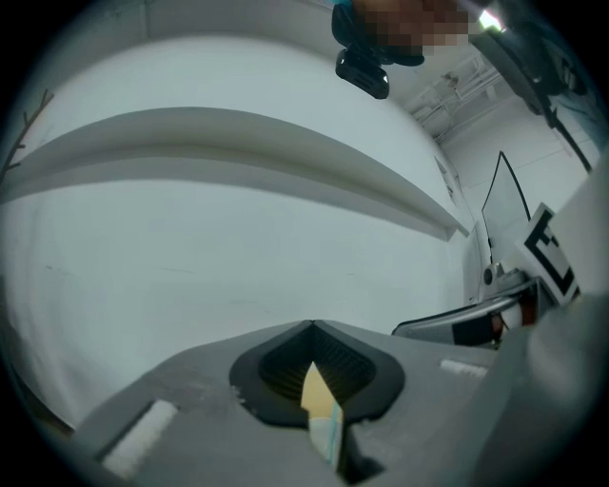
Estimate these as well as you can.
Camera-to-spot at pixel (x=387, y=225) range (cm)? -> Its depth is about 68.9 centimeters.
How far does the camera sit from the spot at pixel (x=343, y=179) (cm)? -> About 60.9 centimeters.
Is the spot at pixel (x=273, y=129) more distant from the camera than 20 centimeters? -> Yep
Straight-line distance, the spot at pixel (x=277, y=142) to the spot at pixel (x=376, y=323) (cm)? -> Roughly 80.2 centimeters in a straight line.
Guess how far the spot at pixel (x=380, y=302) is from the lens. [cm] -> 56.8 centimeters or so.
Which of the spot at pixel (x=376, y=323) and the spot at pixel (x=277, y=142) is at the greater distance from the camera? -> The spot at pixel (x=376, y=323) is the farther one.
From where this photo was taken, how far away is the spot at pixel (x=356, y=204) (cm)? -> I'd say 61.8 centimeters.
